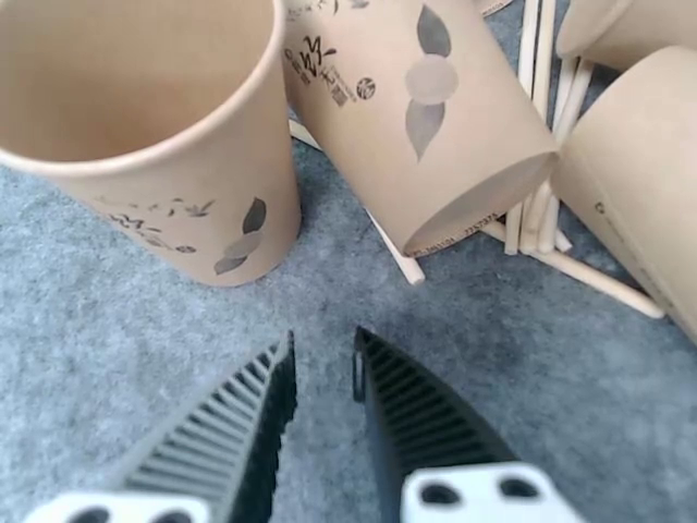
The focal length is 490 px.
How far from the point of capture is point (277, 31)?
99 mm

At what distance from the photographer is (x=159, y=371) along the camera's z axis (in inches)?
6.19

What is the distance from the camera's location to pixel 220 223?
0.123 metres

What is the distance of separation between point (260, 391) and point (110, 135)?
0.092 m

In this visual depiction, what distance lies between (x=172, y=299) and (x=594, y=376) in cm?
13.5

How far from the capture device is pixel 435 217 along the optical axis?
12.1 cm

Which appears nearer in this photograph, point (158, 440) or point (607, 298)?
point (158, 440)

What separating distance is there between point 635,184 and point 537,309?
47 mm

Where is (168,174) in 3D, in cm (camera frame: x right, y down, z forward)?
(-3.5, -1.7, 9.6)

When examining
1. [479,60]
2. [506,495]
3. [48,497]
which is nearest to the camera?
[506,495]

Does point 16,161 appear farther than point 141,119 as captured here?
No

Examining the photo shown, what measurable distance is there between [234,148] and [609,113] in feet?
0.316

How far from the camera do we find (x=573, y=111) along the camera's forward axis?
0.580ft

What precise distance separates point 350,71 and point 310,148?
0.064m

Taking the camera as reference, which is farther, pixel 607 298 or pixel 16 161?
pixel 607 298

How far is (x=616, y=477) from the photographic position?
13.5cm

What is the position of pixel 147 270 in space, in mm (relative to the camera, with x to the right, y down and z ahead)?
(-69, 2, 171)

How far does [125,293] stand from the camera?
0.168 meters

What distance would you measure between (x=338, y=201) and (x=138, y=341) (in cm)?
8.2

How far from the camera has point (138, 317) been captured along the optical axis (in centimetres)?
16.5

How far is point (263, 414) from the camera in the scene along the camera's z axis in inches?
3.83

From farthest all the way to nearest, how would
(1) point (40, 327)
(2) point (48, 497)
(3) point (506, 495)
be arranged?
(1) point (40, 327) > (2) point (48, 497) > (3) point (506, 495)

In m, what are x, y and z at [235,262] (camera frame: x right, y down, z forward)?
(-0.033, 0.000, 0.146)
